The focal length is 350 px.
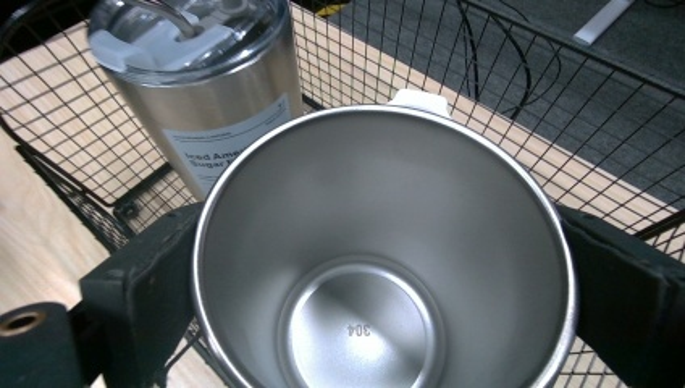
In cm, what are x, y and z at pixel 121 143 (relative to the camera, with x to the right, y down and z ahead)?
(-21.3, -4.9, 33.8)

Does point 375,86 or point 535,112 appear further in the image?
point 535,112

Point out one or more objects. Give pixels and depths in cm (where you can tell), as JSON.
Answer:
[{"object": "steel cup", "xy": [388, 267], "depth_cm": 12.2}, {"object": "clear lid", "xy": [189, 36]}]

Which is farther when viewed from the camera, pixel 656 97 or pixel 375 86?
pixel 656 97

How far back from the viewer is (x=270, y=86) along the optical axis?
15.9cm

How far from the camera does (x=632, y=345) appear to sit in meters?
0.063

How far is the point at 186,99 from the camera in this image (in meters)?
0.143

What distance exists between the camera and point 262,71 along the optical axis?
15.0 centimetres

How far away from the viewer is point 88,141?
0.340m

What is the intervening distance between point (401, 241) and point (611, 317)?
59 millimetres

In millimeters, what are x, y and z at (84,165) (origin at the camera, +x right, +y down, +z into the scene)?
(-241, -26, 327)

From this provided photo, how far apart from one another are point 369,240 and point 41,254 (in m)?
0.308

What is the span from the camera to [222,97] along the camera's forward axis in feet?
0.482

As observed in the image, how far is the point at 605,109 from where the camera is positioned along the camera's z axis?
1.175 meters

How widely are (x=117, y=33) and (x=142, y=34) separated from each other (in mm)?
11

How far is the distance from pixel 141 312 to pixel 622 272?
0.278 feet

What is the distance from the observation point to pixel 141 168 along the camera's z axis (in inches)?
12.78

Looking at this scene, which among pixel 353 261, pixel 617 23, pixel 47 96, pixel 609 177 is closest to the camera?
pixel 353 261
